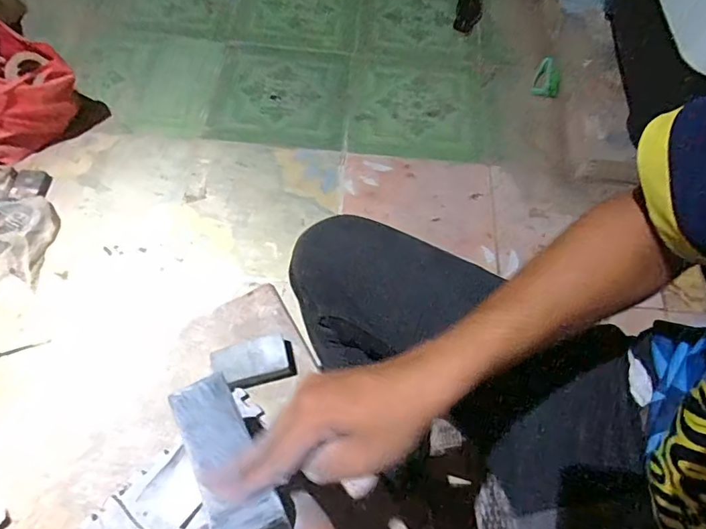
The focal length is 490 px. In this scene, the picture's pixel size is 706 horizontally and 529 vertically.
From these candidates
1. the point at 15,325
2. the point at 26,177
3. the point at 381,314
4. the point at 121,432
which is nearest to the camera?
the point at 381,314

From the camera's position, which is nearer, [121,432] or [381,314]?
[381,314]

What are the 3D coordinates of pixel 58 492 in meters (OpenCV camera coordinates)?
(-0.338, 0.262, 0.579)

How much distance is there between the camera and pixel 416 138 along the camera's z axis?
4.350 ft

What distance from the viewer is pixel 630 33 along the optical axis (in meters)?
1.19

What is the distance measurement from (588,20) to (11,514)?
5.734 feet

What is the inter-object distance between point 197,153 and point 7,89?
1.382 ft

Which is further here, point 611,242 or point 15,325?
point 15,325

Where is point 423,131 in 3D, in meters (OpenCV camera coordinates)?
(0.197, -0.369, 1.329)

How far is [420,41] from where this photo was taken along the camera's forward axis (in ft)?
4.81

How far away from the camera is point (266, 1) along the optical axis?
1475 millimetres

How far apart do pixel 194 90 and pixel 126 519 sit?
1.14m

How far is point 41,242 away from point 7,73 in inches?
15.44

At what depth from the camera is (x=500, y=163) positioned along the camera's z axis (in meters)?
1.30

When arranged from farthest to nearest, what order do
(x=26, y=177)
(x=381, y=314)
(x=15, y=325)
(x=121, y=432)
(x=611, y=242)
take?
1. (x=26, y=177)
2. (x=15, y=325)
3. (x=121, y=432)
4. (x=381, y=314)
5. (x=611, y=242)

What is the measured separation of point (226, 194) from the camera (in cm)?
124.0

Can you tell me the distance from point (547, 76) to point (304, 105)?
0.69m

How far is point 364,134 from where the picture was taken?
132.3 cm

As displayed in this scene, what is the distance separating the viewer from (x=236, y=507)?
31.0cm

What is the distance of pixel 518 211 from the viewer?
4.051ft

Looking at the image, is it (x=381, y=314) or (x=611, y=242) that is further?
(x=381, y=314)

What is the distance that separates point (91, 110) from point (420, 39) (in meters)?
0.96

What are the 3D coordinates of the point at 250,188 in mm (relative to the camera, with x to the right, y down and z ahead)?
(-259, -195, 1241)
